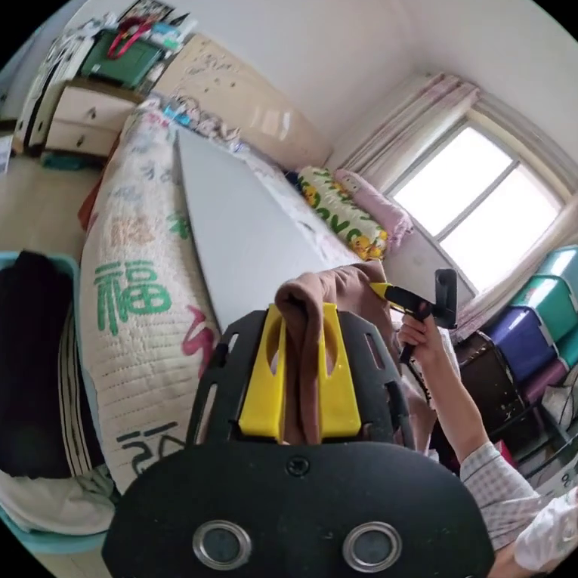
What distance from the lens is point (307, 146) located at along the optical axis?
7.872 ft

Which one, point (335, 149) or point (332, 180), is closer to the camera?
point (332, 180)

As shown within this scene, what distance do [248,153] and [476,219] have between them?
2560 mm

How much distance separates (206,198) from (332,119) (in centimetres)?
267.8

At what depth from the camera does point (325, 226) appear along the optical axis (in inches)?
63.21

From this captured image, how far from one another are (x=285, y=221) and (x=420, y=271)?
1829 millimetres

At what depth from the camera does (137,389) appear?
0.184 meters

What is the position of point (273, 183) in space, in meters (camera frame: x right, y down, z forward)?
(-0.118, -0.773, 1.461)

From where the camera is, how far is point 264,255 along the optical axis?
0.559 m

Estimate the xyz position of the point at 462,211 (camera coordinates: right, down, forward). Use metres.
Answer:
(2.006, -0.946, 1.880)

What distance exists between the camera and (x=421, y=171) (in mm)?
2143

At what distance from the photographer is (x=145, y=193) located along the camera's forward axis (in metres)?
0.426

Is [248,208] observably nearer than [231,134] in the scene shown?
Yes

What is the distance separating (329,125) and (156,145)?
250.9cm

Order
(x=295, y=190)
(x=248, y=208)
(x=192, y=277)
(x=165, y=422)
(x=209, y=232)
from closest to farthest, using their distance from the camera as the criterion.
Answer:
(x=165, y=422), (x=192, y=277), (x=209, y=232), (x=248, y=208), (x=295, y=190)

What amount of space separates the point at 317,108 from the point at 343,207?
1495 mm

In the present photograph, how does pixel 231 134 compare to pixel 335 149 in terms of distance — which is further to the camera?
pixel 335 149

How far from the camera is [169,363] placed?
22.7cm

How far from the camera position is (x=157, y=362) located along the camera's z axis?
218 mm

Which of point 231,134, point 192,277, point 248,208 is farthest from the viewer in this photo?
point 231,134

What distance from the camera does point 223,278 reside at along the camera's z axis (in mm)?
383

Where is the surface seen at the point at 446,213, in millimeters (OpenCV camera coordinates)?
(1846, -926, 2005)

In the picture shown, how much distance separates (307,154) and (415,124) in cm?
144.7
